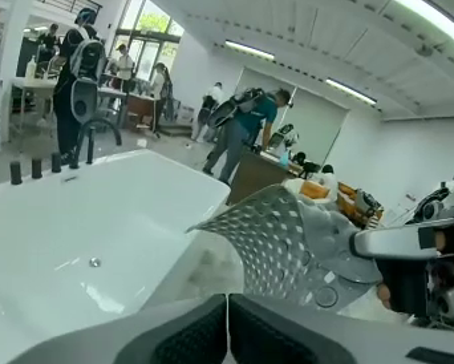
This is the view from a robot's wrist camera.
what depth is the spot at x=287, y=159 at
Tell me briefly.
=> Its depth is about 207 cm.
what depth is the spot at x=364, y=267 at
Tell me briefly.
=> Its depth is about 15 cm.
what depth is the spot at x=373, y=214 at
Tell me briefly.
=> Its depth is about 298 cm.
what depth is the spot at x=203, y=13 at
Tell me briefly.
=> Its depth is about 363 cm.
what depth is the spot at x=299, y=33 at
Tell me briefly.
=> Its depth is about 319 cm.
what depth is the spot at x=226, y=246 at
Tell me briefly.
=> Its depth is about 173 cm.
